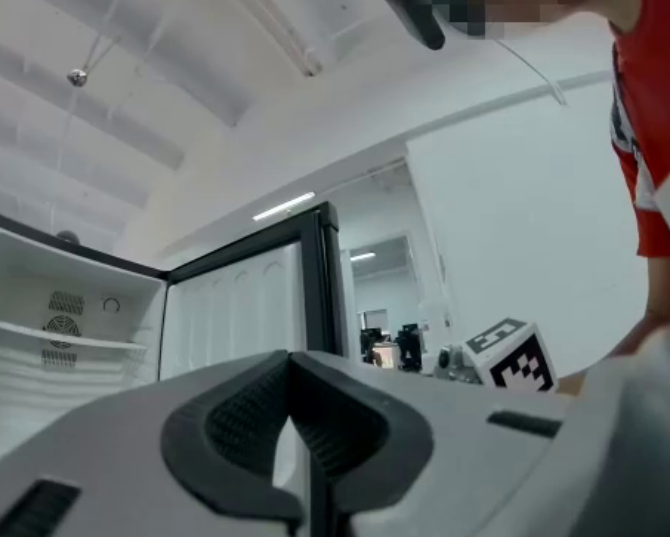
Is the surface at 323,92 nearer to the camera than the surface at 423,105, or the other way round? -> The surface at 423,105.
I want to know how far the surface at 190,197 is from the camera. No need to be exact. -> 2.5 metres.
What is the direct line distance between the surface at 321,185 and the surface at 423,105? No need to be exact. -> 1.0 metres.
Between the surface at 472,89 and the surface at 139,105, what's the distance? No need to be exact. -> 3.6 metres.
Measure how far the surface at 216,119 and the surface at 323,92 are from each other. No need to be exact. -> 1.6 metres.
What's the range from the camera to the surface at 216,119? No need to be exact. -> 2.3 metres.
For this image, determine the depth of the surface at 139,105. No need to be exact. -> 1.8 metres.
